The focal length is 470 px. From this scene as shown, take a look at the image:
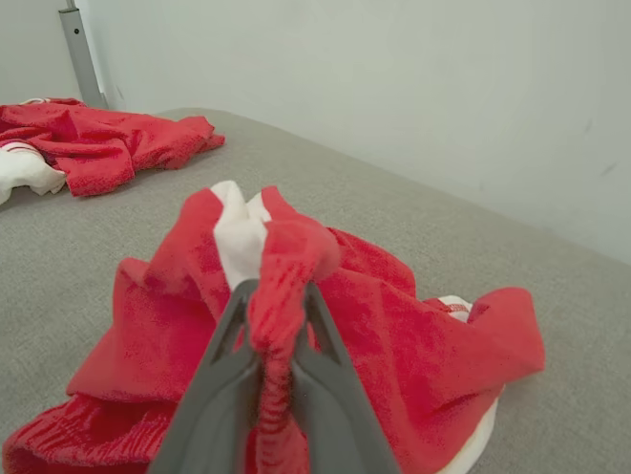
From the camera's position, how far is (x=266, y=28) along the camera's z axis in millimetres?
681

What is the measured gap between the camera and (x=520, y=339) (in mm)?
219

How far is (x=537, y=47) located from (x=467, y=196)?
18.0cm

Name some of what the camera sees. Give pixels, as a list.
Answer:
- garment (388, 332)

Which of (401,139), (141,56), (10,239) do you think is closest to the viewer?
(10,239)

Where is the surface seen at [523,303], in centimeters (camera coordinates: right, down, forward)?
(10.6, 3.4, 24.6)

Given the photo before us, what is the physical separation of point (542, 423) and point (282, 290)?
7.36 inches

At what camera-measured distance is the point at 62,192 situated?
1.268 ft

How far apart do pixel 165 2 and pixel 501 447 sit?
2.802 ft

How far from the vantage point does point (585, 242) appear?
0.508 metres

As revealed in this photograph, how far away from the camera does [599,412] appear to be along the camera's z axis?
0.225 meters

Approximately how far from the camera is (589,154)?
1.547 ft

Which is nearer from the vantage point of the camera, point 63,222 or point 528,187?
point 63,222

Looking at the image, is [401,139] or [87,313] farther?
[401,139]

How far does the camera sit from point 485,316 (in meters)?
0.222

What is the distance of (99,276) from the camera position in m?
0.297

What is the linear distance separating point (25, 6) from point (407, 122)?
31.87 inches

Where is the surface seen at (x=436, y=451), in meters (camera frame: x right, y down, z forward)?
(0.048, 0.086, 0.188)
